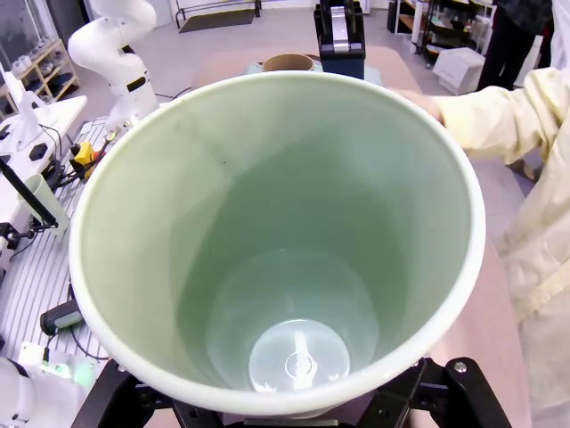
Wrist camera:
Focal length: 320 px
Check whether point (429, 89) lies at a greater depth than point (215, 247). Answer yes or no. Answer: Yes
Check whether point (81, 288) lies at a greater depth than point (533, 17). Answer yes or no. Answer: No
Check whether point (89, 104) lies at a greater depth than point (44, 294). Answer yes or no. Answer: Yes
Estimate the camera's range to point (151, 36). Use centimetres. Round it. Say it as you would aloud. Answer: Three hundred twenty-nine centimetres
